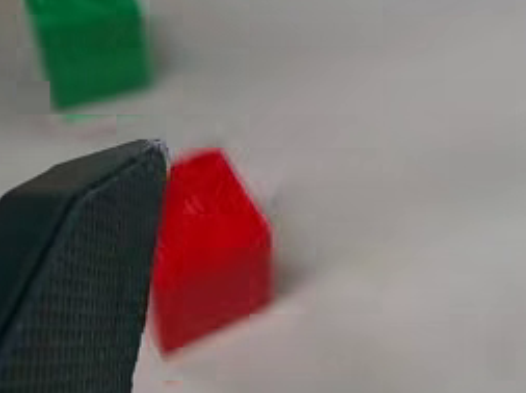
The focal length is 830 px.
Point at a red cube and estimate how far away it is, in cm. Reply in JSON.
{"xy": [208, 246], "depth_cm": 18.1}
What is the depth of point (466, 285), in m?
0.225
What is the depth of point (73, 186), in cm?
7.9
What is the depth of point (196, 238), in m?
0.183
